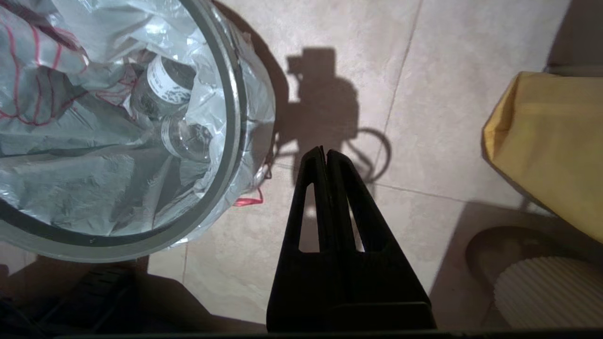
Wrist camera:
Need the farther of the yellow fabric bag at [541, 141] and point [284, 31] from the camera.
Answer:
point [284, 31]
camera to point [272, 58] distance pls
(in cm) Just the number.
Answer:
47.6
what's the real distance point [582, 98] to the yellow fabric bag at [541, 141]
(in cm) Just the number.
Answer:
6.6
